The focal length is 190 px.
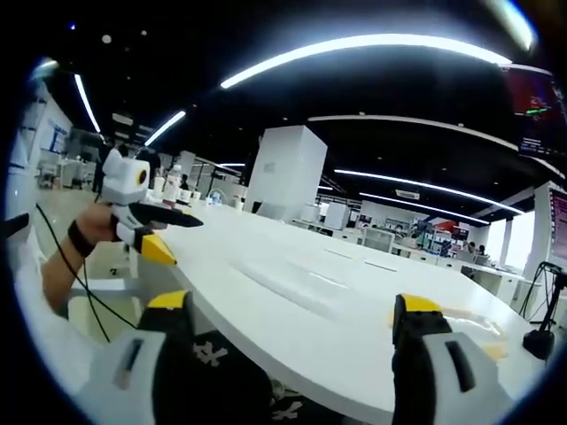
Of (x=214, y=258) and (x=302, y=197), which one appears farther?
(x=302, y=197)

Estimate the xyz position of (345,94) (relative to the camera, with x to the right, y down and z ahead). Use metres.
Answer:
(0.805, -1.886, 2.379)

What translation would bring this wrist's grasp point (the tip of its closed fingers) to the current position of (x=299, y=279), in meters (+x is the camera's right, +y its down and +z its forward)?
(0.001, 0.061, 0.196)

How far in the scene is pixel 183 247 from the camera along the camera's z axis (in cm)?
31.0

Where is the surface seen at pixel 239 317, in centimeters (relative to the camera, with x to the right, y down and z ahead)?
(-5.4, 10.2, 16.1)

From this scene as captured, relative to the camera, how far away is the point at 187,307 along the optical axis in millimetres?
81

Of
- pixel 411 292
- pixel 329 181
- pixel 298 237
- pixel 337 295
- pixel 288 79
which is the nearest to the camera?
pixel 337 295

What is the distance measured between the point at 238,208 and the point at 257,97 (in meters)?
2.462

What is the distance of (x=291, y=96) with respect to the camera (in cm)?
279.9

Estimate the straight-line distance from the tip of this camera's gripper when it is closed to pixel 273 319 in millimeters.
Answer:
79

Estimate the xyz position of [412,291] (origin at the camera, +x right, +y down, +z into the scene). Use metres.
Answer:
(0.284, 0.183, 0.351)

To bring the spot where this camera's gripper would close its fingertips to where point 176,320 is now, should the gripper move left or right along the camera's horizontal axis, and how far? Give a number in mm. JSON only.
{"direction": "left", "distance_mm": 69}

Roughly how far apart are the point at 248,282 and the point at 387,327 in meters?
0.206

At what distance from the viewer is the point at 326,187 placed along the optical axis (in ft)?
17.515

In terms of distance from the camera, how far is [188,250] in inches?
11.93

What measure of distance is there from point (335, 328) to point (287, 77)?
3.133 metres

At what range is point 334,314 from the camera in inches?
8.34

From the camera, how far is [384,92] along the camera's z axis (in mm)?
2032

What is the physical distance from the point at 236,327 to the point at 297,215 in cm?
343.2

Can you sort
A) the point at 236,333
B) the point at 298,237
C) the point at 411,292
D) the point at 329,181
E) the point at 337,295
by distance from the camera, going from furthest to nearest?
the point at 329,181 > the point at 298,237 > the point at 411,292 > the point at 337,295 > the point at 236,333

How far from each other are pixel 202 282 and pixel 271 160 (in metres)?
3.768

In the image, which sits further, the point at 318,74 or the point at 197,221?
the point at 318,74

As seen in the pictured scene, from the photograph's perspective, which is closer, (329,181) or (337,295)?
(337,295)

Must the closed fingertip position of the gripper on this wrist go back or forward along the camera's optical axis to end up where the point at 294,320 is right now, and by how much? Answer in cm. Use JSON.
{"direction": "forward", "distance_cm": 5.3}

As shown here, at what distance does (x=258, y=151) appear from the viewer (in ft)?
13.327

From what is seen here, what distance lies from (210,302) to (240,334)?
0.054 meters

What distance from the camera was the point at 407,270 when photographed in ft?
2.025
